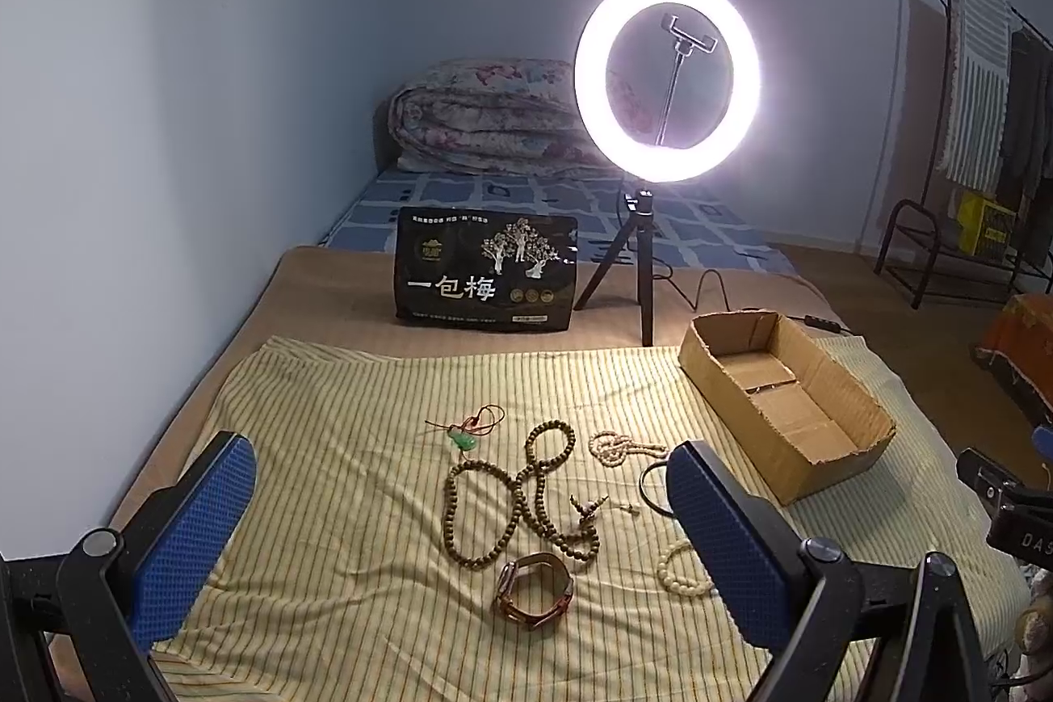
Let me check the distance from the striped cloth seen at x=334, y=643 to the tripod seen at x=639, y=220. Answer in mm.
Approx. 581 millimetres
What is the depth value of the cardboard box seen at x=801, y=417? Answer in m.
Approx. 0.481 metres
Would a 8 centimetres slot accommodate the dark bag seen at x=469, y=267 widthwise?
No
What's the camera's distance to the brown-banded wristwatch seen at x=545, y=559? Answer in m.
Approx. 0.350 metres
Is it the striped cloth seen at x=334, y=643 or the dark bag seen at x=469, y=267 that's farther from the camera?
The dark bag
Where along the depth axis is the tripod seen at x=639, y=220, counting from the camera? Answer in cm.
Approx. 61.5 centimetres
